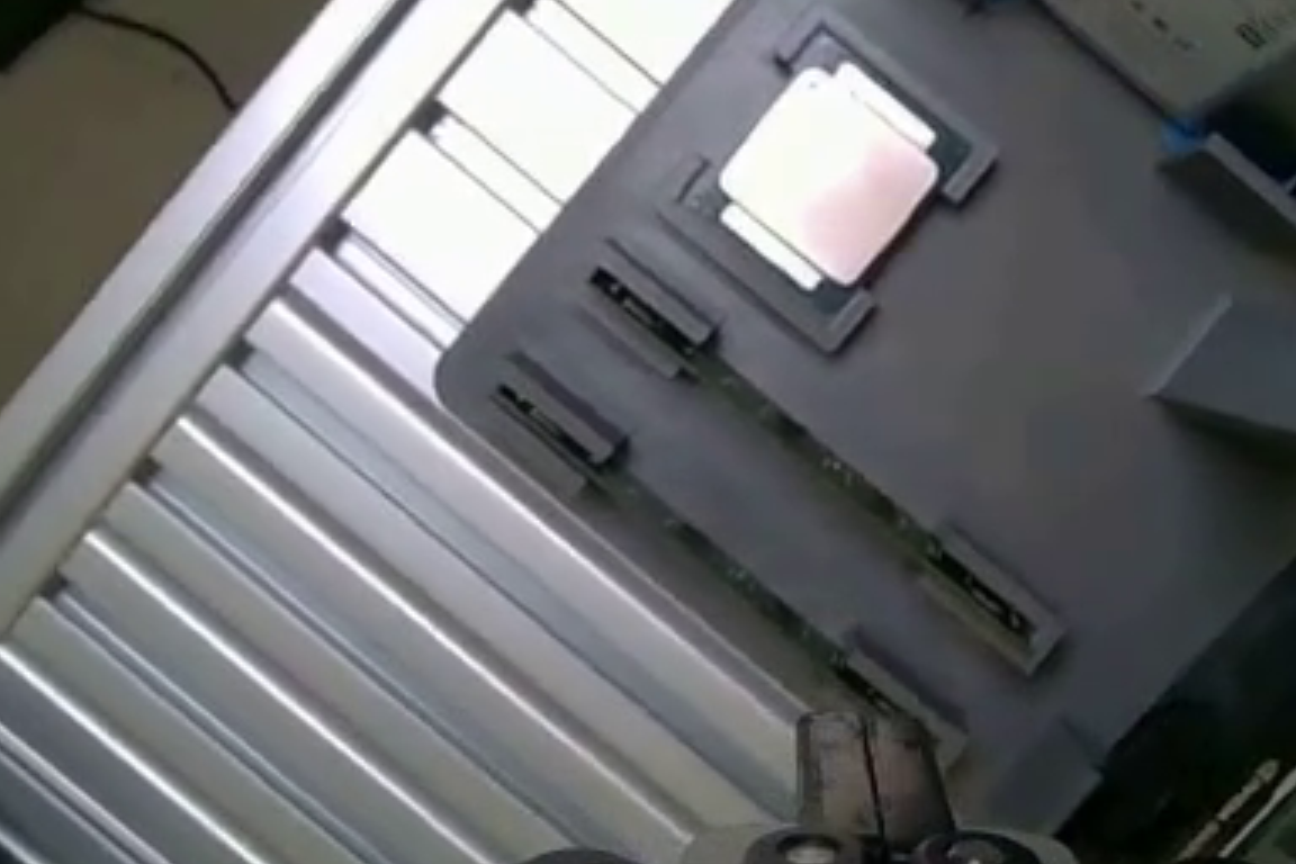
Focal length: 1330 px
measured depth of the square processor:
0.32 meters
the square processor measured width:
0.04 meters
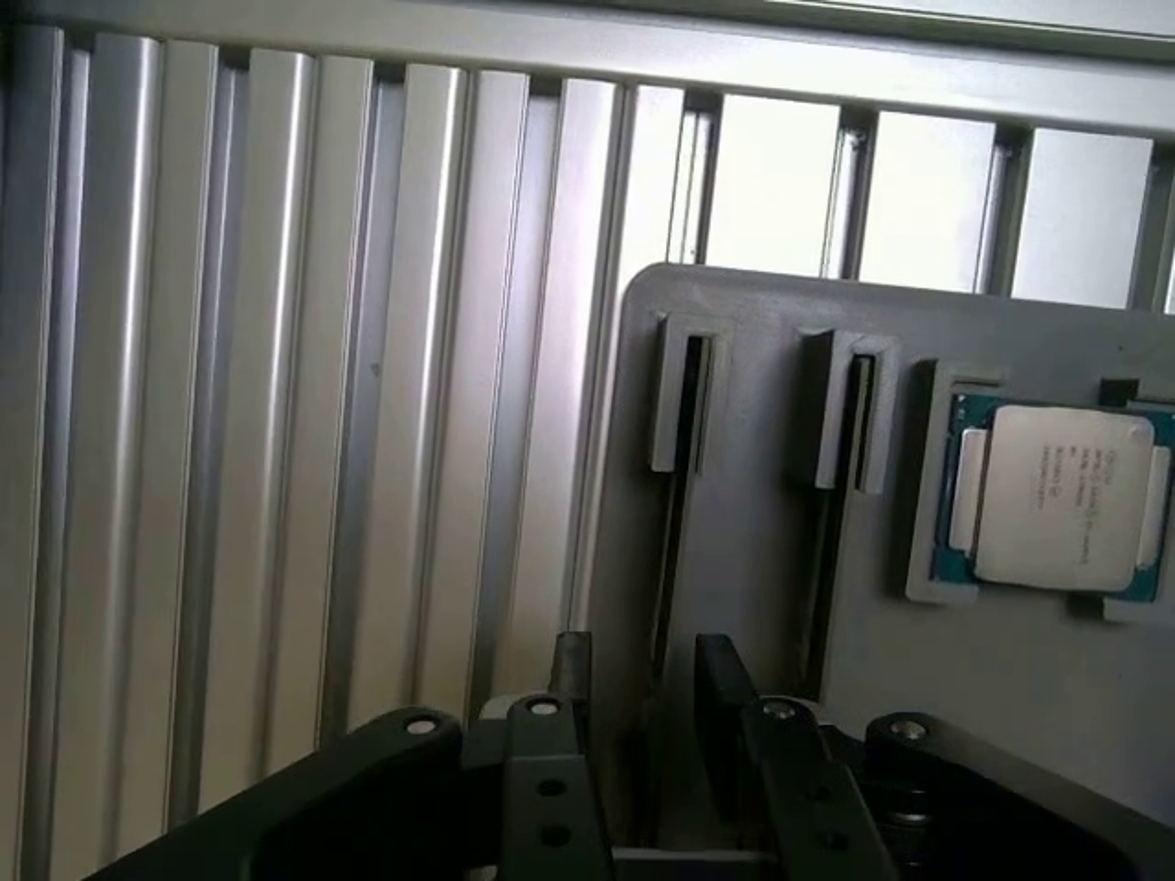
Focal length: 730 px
measured depth of the processor chip at pixel (1067, 476):
0.17 meters
the processor chip at pixel (1067, 476) measured width:
0.04 meters
